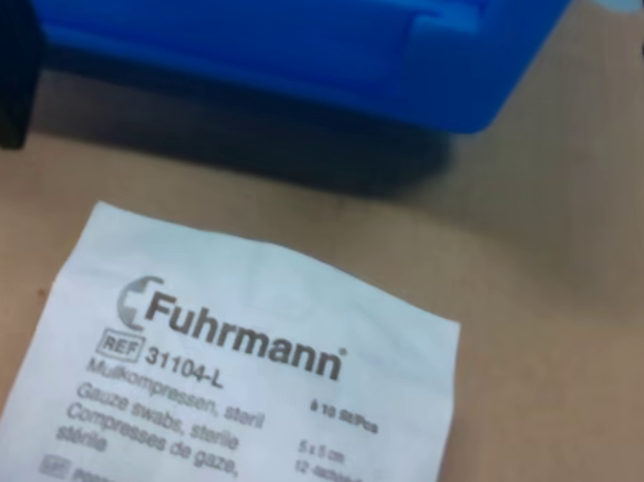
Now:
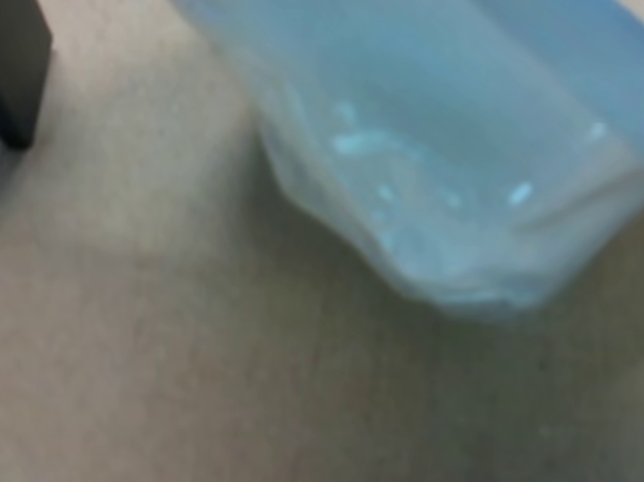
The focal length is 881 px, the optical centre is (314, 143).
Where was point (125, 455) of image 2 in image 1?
out of view
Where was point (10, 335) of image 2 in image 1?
out of view
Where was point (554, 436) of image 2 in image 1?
out of view
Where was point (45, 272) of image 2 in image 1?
out of view
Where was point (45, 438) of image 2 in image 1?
out of view
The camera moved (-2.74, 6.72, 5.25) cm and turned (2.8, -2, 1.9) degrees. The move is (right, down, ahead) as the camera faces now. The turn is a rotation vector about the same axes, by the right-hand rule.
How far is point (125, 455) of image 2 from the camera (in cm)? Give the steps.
Same point in image 1: out of view, so can't triangulate
Depth by eye: about 8.7 cm
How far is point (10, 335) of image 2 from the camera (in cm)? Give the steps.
Same point in image 1: out of view, so can't triangulate
Depth by eye: about 9.4 cm
